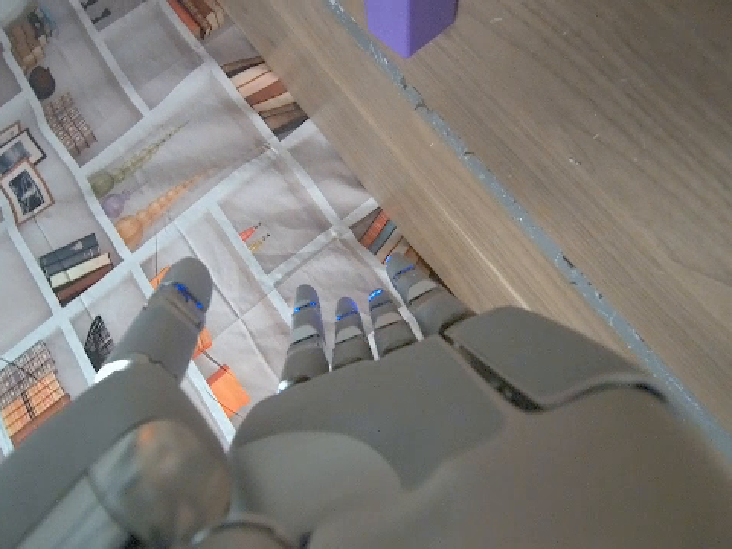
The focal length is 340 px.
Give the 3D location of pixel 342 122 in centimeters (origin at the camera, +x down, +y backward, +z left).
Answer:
(-19.8, -48.9, 3.7)

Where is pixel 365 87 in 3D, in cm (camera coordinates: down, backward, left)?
(-18.4, -37.3, 0.3)

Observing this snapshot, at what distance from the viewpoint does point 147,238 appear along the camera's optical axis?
0.547 meters

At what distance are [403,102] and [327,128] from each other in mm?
251

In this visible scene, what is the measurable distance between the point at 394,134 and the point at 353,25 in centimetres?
10.3

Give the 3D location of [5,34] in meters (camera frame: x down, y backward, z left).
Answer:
(-0.458, -0.651, 0.749)

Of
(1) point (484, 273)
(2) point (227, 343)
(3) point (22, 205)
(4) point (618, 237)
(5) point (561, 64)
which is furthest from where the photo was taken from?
(3) point (22, 205)

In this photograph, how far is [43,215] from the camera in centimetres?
55.7

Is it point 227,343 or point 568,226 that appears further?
point 227,343

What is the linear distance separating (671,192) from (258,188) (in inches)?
20.46

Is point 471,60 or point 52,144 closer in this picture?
point 471,60

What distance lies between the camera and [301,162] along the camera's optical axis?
0.584m

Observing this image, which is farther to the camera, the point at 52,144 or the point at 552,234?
the point at 52,144

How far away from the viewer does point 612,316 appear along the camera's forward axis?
0.274 m

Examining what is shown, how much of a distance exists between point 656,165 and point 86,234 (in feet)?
2.376

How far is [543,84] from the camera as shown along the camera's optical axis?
0.205 metres

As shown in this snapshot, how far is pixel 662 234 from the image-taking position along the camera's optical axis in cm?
20.3

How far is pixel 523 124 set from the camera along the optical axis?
23.3cm

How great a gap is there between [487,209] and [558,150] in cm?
10.0

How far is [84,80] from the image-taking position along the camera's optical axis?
61.7 centimetres

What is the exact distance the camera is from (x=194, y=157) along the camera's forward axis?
23.11 inches

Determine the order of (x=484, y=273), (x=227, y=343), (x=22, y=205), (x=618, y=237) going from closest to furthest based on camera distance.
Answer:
(x=618, y=237) < (x=484, y=273) < (x=227, y=343) < (x=22, y=205)

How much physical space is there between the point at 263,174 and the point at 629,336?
519 millimetres
